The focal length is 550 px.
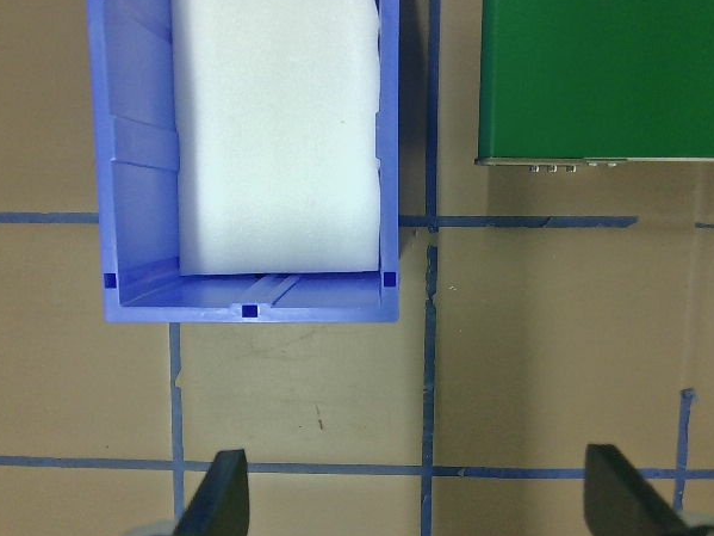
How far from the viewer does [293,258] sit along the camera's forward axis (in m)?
0.473

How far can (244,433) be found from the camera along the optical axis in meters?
0.535

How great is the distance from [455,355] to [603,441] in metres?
0.161

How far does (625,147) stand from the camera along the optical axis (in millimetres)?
410

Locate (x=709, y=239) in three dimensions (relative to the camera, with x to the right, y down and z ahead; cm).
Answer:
(31.5, -2.5, 48.3)

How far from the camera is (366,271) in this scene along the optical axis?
47.3 centimetres

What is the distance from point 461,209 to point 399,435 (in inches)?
8.66

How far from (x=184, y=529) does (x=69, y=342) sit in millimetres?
488

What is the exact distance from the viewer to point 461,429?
1.705 feet

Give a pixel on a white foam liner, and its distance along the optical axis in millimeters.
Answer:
(277, 117), 463 millimeters

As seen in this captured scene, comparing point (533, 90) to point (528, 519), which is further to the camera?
point (528, 519)

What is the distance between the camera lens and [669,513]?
110 mm

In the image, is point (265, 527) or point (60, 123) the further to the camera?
point (265, 527)

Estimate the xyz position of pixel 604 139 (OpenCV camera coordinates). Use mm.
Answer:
(187, -97, 411)

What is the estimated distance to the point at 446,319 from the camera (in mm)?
508

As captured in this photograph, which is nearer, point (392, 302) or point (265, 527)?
point (392, 302)

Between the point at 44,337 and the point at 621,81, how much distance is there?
55.3 centimetres

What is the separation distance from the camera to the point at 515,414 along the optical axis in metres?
0.515
